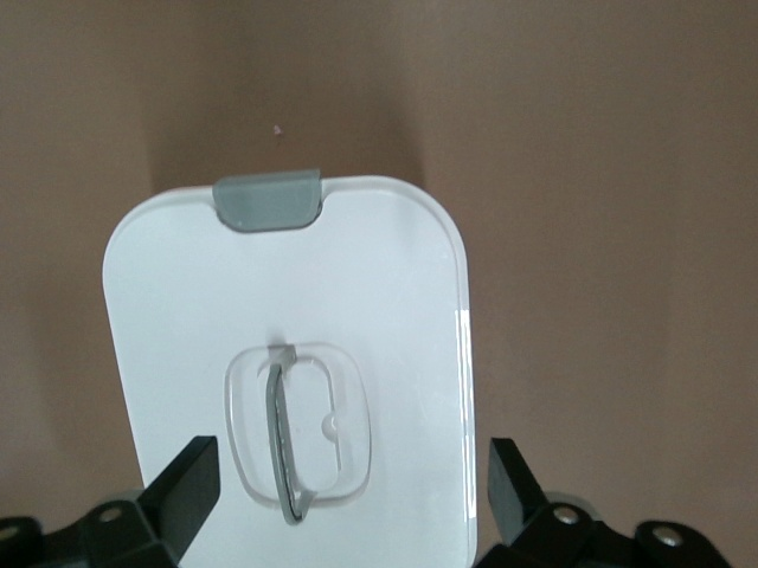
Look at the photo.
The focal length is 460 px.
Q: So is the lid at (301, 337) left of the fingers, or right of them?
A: Left, as far as I can tell.
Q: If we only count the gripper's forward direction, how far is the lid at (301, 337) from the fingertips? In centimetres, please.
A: The lid at (301, 337): 12.8 cm.
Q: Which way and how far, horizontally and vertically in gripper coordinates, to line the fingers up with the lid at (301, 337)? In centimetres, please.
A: The gripper should go 4.1 cm to the left and 2.0 cm up.
